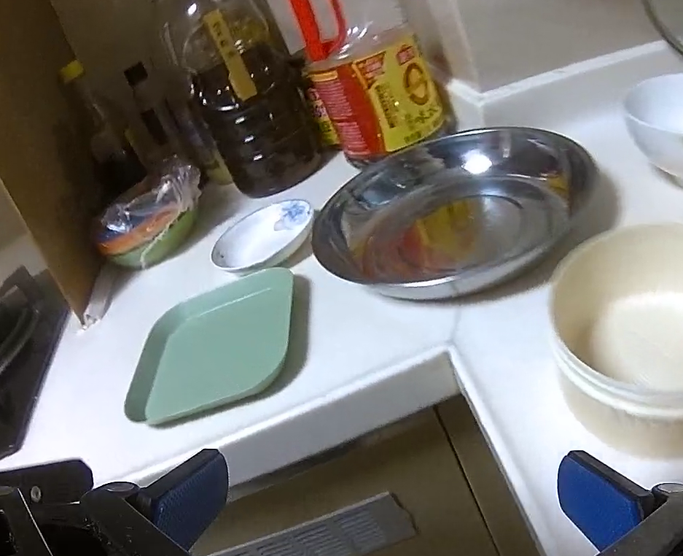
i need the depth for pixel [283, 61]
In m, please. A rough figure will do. 0.59
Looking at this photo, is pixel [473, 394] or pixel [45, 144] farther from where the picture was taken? pixel [45, 144]
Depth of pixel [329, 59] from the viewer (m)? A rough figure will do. 0.49
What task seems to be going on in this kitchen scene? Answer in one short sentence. The gripper seems about to pick up or arrange dishes on the counter, though it is not holding anything yet.
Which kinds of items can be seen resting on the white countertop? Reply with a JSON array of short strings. ["green tray", "metal dish", "small dish with blue pattern", "cream round container", "white bowl", "bottles", "plastic-covered bowl"]
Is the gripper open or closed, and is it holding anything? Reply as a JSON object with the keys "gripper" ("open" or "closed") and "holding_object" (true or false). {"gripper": "open", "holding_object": false}
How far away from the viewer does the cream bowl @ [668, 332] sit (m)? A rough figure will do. 0.26
